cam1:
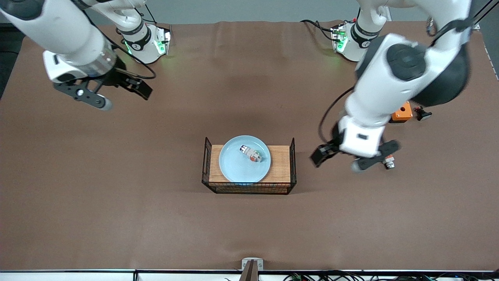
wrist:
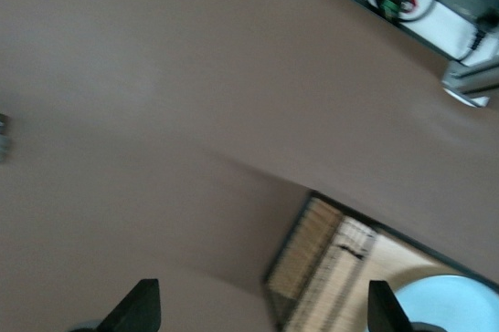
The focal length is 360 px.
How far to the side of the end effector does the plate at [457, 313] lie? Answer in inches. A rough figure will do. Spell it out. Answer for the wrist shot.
eight inches right
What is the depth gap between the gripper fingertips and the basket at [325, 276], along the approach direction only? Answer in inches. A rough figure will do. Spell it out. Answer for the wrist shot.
eight inches
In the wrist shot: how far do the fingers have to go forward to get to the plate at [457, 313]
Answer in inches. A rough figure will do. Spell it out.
nine inches
